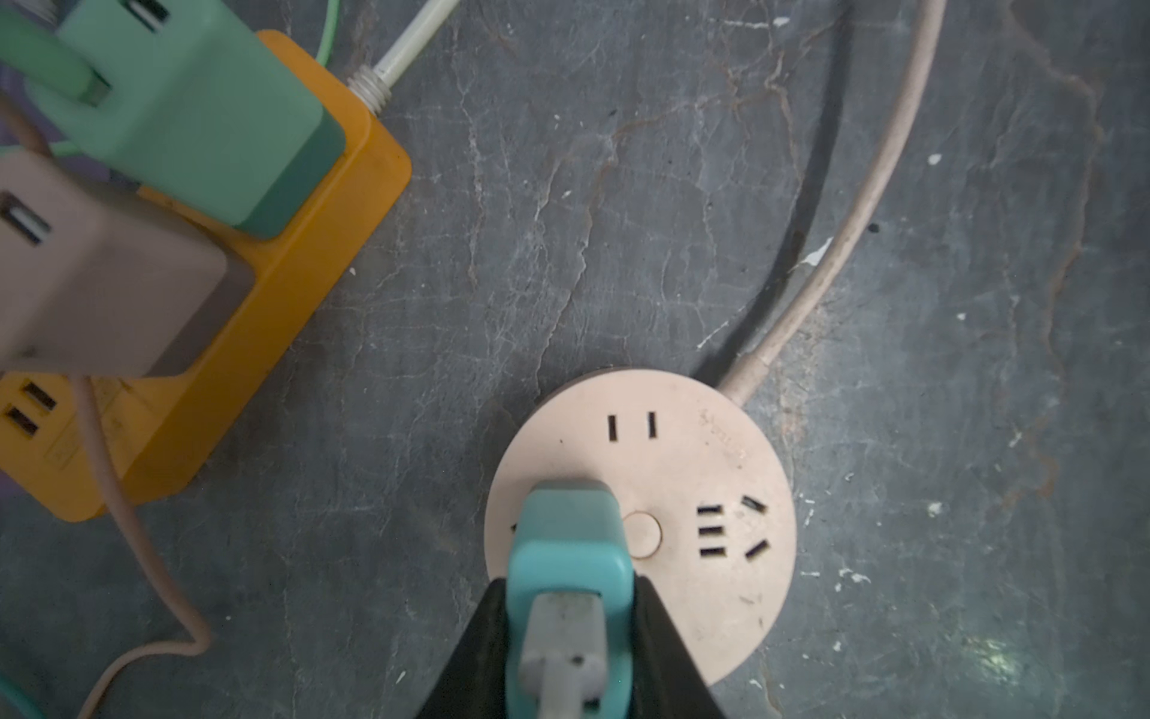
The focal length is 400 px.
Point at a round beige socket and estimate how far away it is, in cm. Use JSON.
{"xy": [641, 430], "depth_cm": 12.9}
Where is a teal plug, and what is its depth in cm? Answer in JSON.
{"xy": [205, 123], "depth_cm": 8.9}
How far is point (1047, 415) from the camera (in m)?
0.16
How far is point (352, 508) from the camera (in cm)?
15.8
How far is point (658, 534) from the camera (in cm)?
13.0
